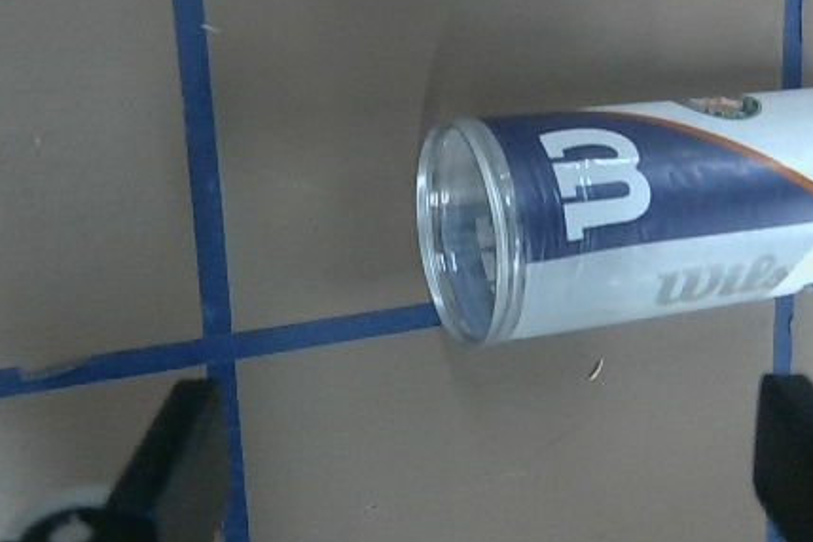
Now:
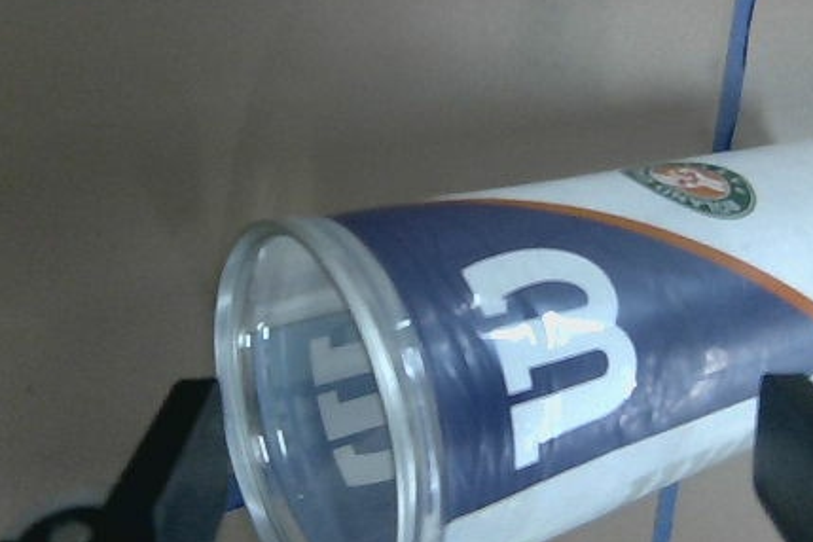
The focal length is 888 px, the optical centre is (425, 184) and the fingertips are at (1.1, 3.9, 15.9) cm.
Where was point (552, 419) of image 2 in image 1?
[591, 216]
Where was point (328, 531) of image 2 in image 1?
[476, 308]
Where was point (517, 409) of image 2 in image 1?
[567, 207]
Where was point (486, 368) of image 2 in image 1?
[549, 186]
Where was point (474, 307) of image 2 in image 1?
[544, 154]
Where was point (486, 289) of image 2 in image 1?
[552, 145]
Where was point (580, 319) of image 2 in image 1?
[612, 164]
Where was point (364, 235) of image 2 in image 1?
[491, 125]
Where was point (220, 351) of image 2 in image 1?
[420, 209]
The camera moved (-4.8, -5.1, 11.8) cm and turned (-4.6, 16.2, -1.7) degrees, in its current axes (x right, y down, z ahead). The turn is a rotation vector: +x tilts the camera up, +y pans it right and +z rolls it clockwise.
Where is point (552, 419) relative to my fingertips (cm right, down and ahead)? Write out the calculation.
In image 1: (591, 216)
Lens distortion: small
Corrected for the turn = (591, 216) rotated by (4.6, -16.2, 1.7) degrees = (338, 145)
Parallax in y = 145 - 419 = -274 px
Pixels from centre = 145 - 184 = -39 px
Depth = (focal length * move down - pixels from centre * move ahead) / parallax = (888 * (-5.1) - (-39) * 11.8) / (-274) = (-4528.8 - (-460.2)) / (-274) = -4068.6 / (-274) = 14.8 cm
Right of the camera = (x - centre x) * depth / focal length = (552 - 425) * 14.8 / 888 = 2.1 cm
Down from the camera = (y - centre y) * depth / focal length = (419 - 184) * 14.8 / 888 = 3.9 cm
Offset = (right, down, depth) - fingertips = (2.1, 3.9, 14.8) - (1.1, 3.9, 15.9) = (1.0, 0.0, -1.1) cm
Between the fingers? yes
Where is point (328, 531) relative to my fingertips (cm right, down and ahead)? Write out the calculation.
In image 1: (476, 308)
Lens distortion: small
Corrected for the turn = (476, 308) rotated by (4.6, -16.2, 1.7) degrees = (219, 235)
Parallax in y = 235 - 531 = -296 px
Pixels from centre = 235 - 184 = 51 px
Depth = (focal length * move down - pixels from centre * move ahead) / parallax = (888 * (-5.1) - 51 * 11.8) / (-296) = (-4528.8 - 601.8) / (-296) = -5130.6 / (-296) = 17.3 cm
Right of the camera = (x - centre x) * depth / focal length = (328 - 425) * 17.3 / 888 = -1.9 cm
Down from the camera = (y - centre y) * depth / focal length = (531 - 184) * 17.3 / 888 = 6.8 cm
Offset = (right, down, depth) - fingertips = (-1.9, 6.8, 17.3) - (1.1, 3.9, 15.9) = (-3.0, 2.9, 1.4) cm
Between the fingers? no
